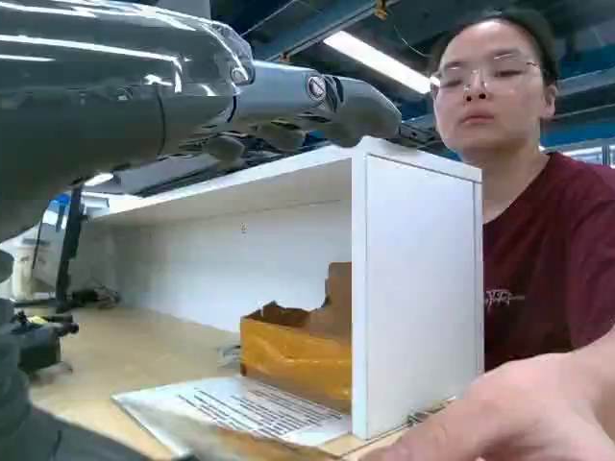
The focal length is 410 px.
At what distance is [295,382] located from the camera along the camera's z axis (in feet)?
1.326

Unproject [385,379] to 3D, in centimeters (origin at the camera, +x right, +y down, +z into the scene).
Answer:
(6.2, 11.9, 32.7)

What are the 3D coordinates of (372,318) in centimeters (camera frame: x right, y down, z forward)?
(5.0, 6.8, 32.2)

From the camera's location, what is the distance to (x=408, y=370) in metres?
0.347

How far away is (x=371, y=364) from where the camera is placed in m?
0.319

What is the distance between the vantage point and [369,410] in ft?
1.032

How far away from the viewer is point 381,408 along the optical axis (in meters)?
0.322

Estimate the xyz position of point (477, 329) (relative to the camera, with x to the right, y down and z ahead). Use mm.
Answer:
(172, 101, 422)

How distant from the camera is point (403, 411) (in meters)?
0.338

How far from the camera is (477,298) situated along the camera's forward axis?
1.396ft

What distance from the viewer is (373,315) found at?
1.059ft

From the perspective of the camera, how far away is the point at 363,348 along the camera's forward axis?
318mm
